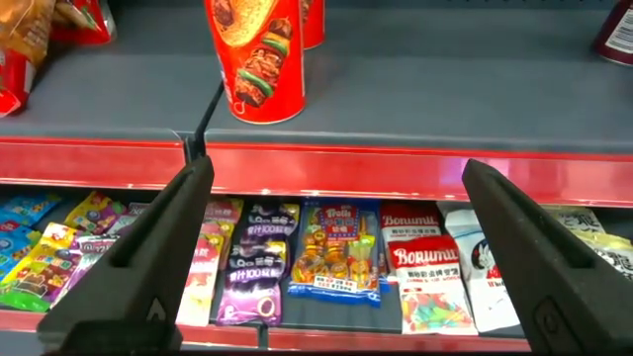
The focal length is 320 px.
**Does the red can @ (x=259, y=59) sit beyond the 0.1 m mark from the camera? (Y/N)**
Y.

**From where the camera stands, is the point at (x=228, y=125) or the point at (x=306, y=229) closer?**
The point at (x=228, y=125).

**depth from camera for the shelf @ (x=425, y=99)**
0.283 m.

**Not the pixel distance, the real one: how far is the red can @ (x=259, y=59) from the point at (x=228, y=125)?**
0.061 m.

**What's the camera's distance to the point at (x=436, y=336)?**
0.541 m.

